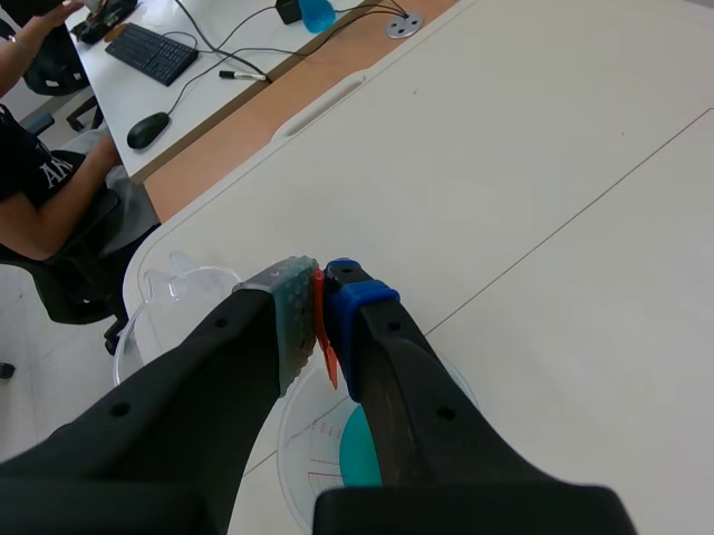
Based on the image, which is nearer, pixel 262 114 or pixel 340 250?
pixel 340 250

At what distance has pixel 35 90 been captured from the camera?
7.341 feet

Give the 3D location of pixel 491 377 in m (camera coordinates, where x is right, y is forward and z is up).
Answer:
(0.080, 0.271, -0.070)

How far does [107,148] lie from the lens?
103.1cm

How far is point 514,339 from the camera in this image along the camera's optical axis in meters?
0.277

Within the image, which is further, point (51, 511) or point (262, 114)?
point (262, 114)

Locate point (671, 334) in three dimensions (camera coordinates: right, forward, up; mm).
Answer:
(177, 248, -40)

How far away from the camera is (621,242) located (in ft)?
0.926

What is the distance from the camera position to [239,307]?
9.6 cm

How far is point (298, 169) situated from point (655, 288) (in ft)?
0.999

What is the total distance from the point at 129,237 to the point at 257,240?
2.970ft

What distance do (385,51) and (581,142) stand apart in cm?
59.3

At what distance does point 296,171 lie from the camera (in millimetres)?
418

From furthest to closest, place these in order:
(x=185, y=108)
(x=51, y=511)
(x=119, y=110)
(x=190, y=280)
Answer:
(x=119, y=110) → (x=185, y=108) → (x=190, y=280) → (x=51, y=511)

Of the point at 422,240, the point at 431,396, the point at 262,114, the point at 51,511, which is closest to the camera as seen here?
the point at 51,511

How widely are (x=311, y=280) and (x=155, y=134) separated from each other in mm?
948

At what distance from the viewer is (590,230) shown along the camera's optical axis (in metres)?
0.293

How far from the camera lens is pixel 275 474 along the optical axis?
288 mm

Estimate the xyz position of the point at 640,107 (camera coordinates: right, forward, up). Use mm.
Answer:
(208, 324, 119)

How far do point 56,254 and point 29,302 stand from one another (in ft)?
4.391

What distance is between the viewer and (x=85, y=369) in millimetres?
1659

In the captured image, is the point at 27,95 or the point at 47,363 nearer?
the point at 47,363

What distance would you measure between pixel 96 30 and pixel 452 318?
151.0cm
